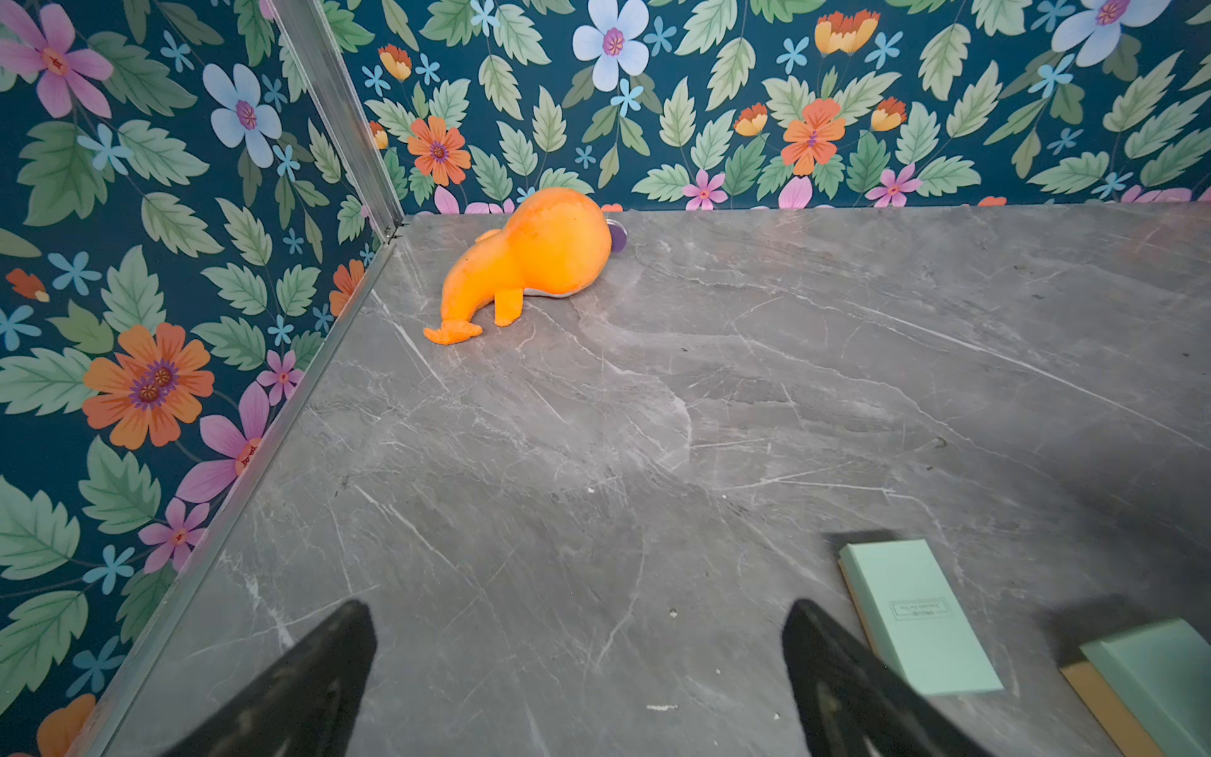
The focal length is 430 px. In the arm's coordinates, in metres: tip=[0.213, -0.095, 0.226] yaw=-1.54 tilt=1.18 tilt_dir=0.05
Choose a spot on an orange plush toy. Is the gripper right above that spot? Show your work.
Orange plush toy: at (544, 256)
Where the gripper would land: (604, 716)
Error right in the image ≈ -0.050 m
Error up in the image ≈ 0.353 m
Image right, in the arm's axes = (cos(yaw), sin(yaw)) = (cos(-1.54), sin(-1.54)) = (0.031, -1.000)
Image up, in the arm's axes = (-sin(yaw), cos(yaw)) = (1.000, 0.031)
Move = error right × image right + error up × image up = -0.050 × (0.031, -1.000) + 0.353 × (1.000, 0.031) = (0.351, 0.061) m
Target = tip + move = (0.213, -0.095) + (0.351, 0.061) = (0.564, -0.034) m
Length of the move = √(0.351² + 0.061²) = 0.356 m
Lined up (within 0.02 m)? 0.356 ≥ 0.02, so no
